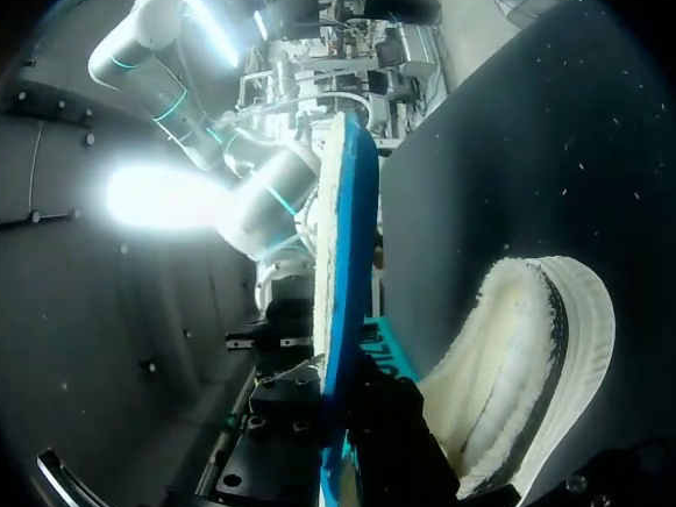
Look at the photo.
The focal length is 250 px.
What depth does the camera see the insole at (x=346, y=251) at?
Roughly 7.5 centimetres.
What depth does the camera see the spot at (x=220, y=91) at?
Roughly 369.0 centimetres.
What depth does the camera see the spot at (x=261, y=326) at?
Roughly 19.4 centimetres.
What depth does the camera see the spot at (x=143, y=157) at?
Roughly 216.9 centimetres.
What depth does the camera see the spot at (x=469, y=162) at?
Roughly 18.5 centimetres.
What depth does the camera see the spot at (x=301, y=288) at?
Roughly 24.4 centimetres.
